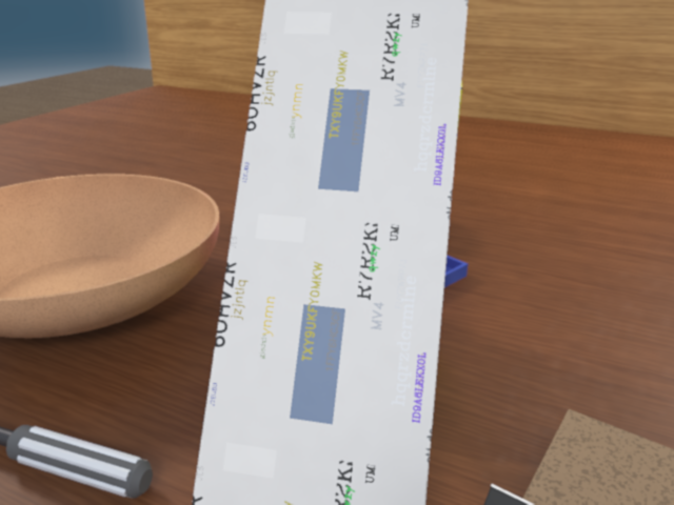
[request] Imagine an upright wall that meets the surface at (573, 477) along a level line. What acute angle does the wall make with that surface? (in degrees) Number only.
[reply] 90
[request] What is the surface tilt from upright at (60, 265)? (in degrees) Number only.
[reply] 89
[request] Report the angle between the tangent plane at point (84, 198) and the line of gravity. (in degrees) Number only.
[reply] 26
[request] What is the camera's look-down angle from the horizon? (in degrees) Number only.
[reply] 26
